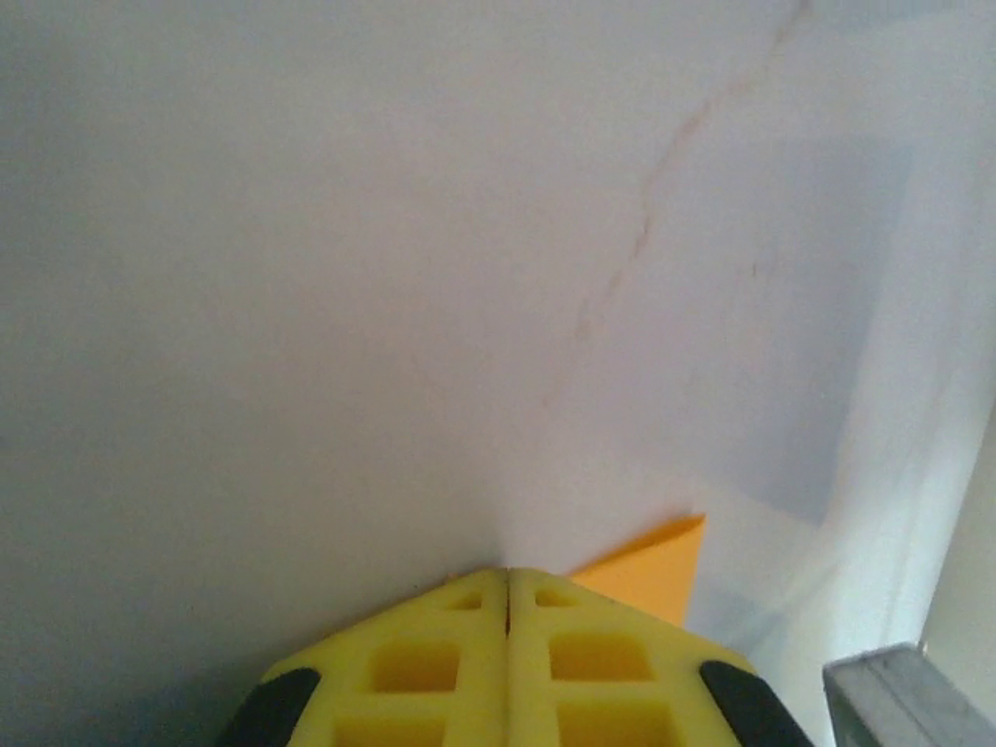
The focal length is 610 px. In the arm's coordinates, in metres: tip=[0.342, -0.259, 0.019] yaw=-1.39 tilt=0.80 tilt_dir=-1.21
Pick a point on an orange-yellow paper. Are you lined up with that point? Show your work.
Orange-yellow paper: at (654, 568)
Spot straight below the gripper: (501, 595)
Offset right in the image ≈ 0.042 m
Offset up in the image ≈ -0.016 m, after correcting for the viewing angle (in raw pixels, the point is above the landing spot)
Image right, in the arm's axes = (cos(yaw), sin(yaw)) = (cos(-1.39), sin(-1.39)) = (0.180, -0.984)
Image up, in the arm's axes = (-sin(yaw), cos(yaw)) = (0.984, 0.180)
Move = offset right × image right + offset up × image up = 0.042 × (0.180, -0.984) + (-0.016) × (0.984, 0.180) = (-0.008, -0.044) m
Goal = tip + move = (0.342, -0.259) + (-0.008, -0.044) = (0.334, -0.303) m
Distance to move = √((-0.008)² + (-0.044)²) = 0.045 m
Lined up (within 0.02 m)? 0.045 ≥ 0.02, so no
